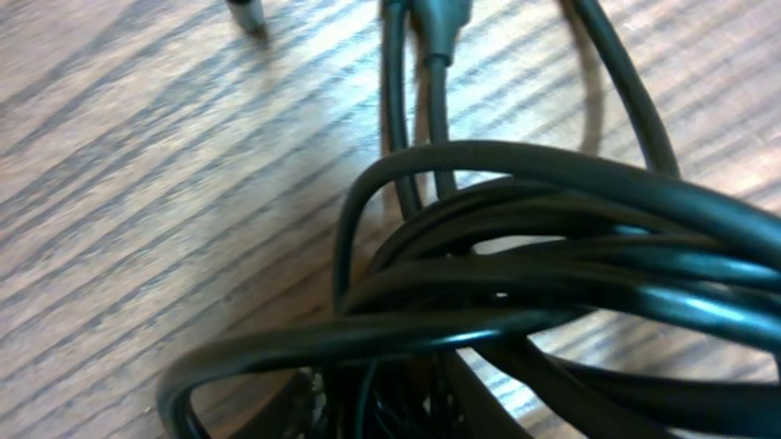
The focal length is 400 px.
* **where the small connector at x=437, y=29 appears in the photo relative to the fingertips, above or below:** above
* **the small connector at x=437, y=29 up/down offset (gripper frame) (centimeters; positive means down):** -7
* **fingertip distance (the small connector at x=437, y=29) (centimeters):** 8
